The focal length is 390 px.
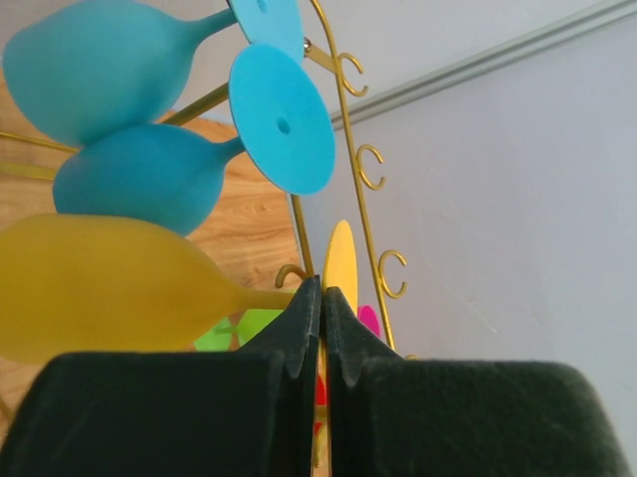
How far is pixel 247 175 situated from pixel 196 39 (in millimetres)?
493

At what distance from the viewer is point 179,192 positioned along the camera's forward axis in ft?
0.702

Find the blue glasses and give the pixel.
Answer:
(128, 184)

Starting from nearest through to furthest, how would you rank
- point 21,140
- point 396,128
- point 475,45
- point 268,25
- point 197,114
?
point 268,25, point 197,114, point 21,140, point 475,45, point 396,128

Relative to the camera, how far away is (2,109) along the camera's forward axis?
385 mm

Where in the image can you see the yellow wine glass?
(100,288)

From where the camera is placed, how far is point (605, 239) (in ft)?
2.025

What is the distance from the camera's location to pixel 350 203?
32.24 inches

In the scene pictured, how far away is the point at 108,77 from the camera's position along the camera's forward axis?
21.5 cm

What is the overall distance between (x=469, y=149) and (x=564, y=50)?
20.6 cm

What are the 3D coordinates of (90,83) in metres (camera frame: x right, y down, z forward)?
(-0.131, -0.089, 0.215)

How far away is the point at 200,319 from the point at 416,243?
649mm

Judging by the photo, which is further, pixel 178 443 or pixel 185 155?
pixel 185 155

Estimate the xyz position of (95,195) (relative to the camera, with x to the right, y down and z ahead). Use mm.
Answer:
(-125, -25, 210)

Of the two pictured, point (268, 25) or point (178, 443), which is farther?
point (268, 25)

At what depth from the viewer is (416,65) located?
0.647 m

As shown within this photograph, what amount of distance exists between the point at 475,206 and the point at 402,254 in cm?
16.6

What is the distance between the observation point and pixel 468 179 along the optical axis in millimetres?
707

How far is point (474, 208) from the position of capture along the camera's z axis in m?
0.708
